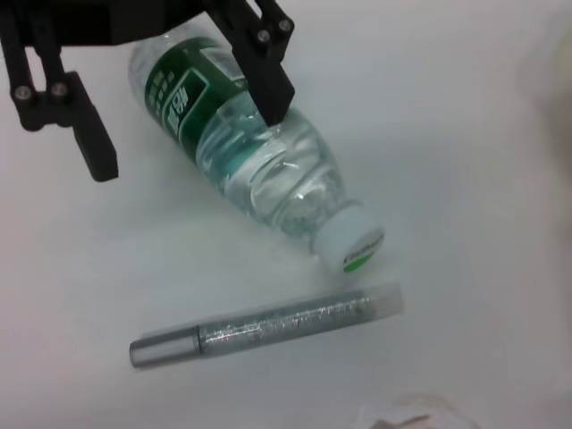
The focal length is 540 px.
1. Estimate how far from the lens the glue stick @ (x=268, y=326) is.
The estimated depth of the glue stick @ (x=268, y=326) from the camera is 0.253 m.
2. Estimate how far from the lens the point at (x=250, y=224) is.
The estimated depth of the point at (x=250, y=224) from the camera is 0.297 m.
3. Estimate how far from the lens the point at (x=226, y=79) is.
The estimated depth of the point at (x=226, y=79) from the camera is 0.278 m.
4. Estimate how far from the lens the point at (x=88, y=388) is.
The estimated depth of the point at (x=88, y=388) from the camera is 0.253 m.
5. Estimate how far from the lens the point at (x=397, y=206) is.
The estimated depth of the point at (x=397, y=206) from the camera is 0.297 m.
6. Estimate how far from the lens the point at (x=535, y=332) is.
The estimated depth of the point at (x=535, y=332) from the camera is 0.253 m.
